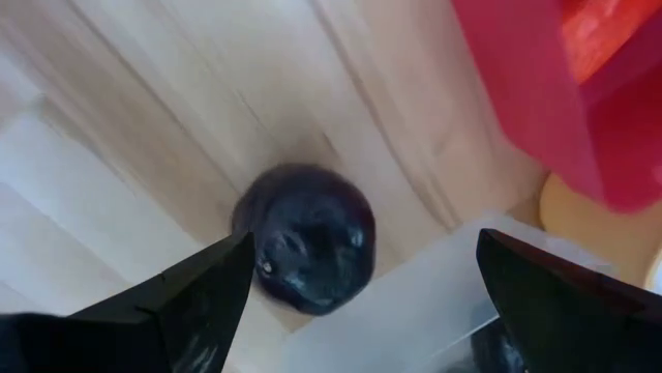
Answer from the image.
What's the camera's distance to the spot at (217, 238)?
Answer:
Around 17.8 cm
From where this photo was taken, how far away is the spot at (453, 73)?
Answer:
Around 16.5 cm
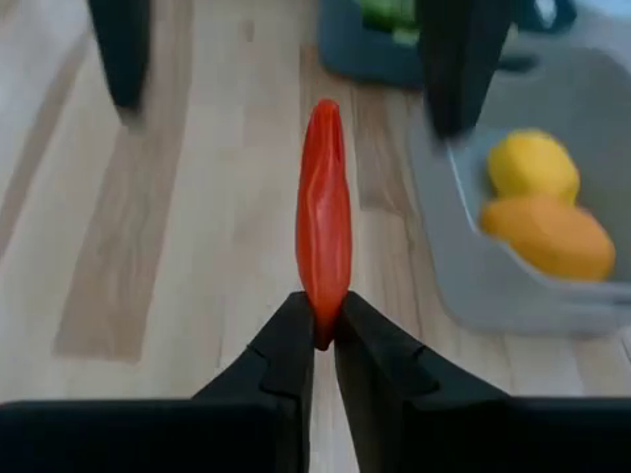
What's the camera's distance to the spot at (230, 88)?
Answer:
Around 34.8 cm
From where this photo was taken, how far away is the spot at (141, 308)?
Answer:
Around 23.7 cm
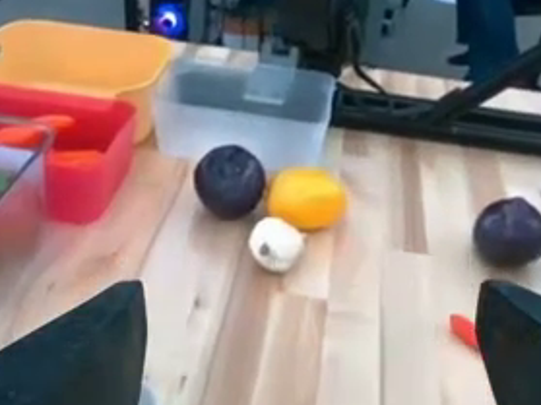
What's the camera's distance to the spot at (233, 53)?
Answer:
Around 90.5 cm
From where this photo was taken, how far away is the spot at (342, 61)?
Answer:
Around 72.7 cm
